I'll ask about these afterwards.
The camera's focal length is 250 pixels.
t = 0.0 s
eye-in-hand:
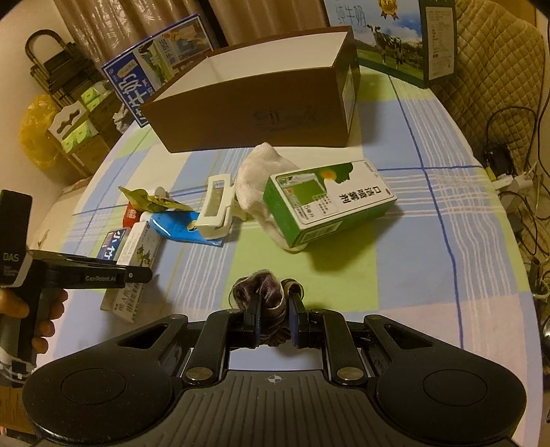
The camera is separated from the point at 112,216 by 41 cm.
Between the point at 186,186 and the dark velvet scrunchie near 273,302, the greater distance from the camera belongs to the point at 186,186.
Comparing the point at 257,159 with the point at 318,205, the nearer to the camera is the point at 318,205.
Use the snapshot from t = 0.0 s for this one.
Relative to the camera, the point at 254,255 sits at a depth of 27 cm.
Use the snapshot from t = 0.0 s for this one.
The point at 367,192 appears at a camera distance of 22 cm.
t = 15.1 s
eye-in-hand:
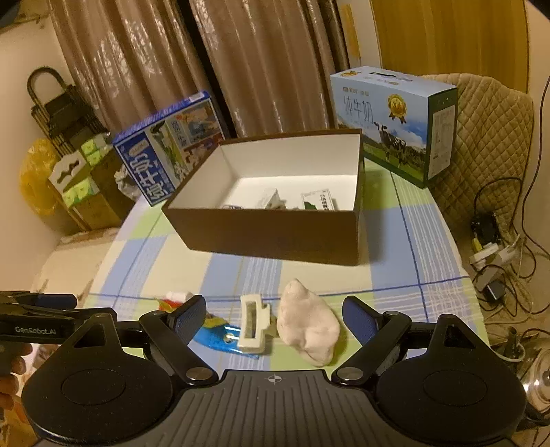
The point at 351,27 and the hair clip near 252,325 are 99 cm apart.
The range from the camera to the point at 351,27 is 67 cm.
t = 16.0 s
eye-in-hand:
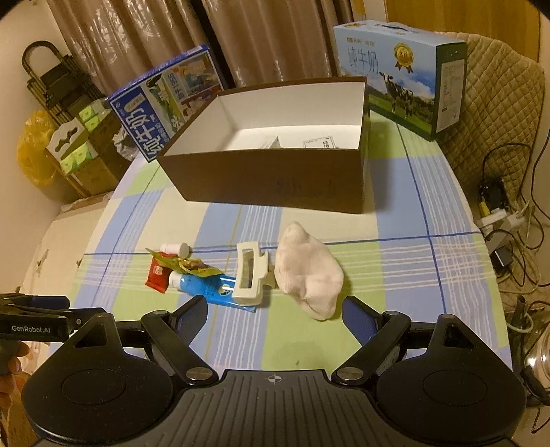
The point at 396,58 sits 35 cm from the camera.
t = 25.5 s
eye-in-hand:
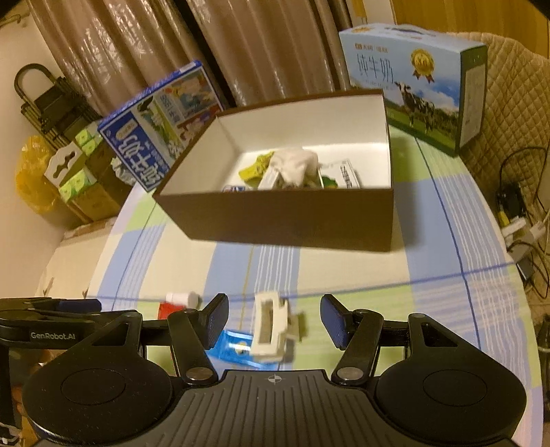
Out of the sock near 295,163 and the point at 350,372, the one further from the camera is the sock near 295,163.
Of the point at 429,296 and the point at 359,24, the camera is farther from the point at 359,24.
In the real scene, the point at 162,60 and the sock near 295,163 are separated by 145 cm, point to point.
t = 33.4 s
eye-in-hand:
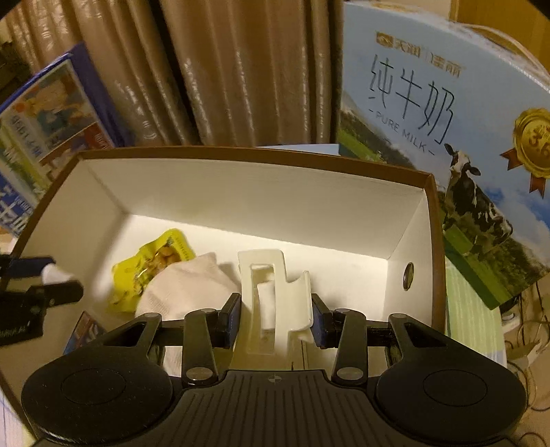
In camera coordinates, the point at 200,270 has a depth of 21 cm.
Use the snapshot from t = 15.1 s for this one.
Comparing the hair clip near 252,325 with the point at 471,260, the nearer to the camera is the hair clip near 252,325.
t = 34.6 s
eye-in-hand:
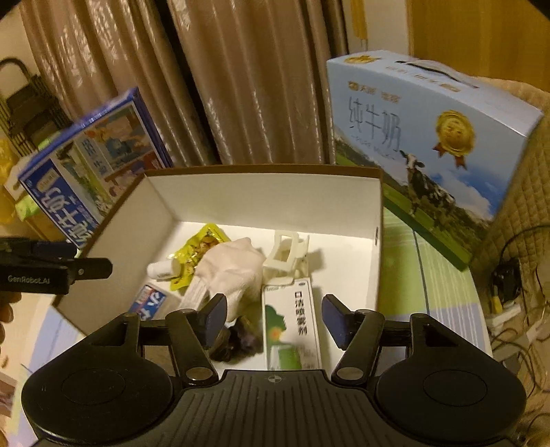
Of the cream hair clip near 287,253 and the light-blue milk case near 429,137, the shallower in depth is the light-blue milk case.
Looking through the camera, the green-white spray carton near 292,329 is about 25 cm away.
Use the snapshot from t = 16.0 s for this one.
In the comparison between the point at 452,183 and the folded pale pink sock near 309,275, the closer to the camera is the folded pale pink sock near 309,275.
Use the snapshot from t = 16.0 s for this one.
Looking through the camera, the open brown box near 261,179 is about 38 cm away.
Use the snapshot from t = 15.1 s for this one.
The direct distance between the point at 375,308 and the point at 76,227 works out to 177 cm.
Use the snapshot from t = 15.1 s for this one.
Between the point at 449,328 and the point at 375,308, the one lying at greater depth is the point at 375,308.
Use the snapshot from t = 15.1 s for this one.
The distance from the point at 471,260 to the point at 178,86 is 177 cm.
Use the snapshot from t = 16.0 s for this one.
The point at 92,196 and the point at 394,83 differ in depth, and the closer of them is the point at 394,83.
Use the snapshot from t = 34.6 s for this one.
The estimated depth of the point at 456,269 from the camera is 28 cm.
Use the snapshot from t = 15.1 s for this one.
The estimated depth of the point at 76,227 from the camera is 133 cm.
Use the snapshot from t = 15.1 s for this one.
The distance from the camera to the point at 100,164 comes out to 110 cm.
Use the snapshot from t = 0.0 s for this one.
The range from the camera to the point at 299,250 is 26 cm.
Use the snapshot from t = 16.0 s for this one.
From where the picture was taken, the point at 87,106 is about 108 cm away.
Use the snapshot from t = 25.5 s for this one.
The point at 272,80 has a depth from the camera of 127 cm.
